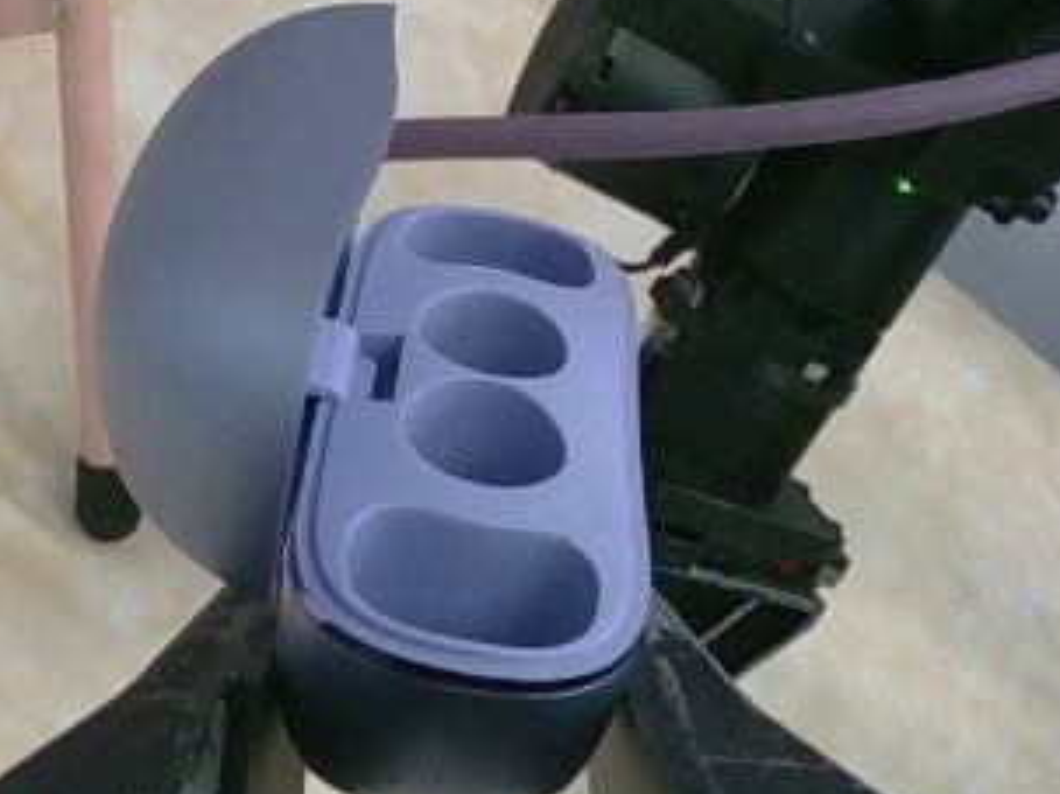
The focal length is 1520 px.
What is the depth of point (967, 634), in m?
0.626
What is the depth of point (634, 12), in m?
0.363
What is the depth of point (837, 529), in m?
0.433
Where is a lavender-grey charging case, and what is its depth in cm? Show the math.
Location: (369, 383)
Edge pixels: (188, 87), (601, 732)
Span in the image = √((601 - 188)² + (732 - 87)²) = 766 px
Physical span ≈ 5.8 cm
Depth = focal length × physical span / span in the image = 1520 × 5.8 / 766 = 11.5 cm
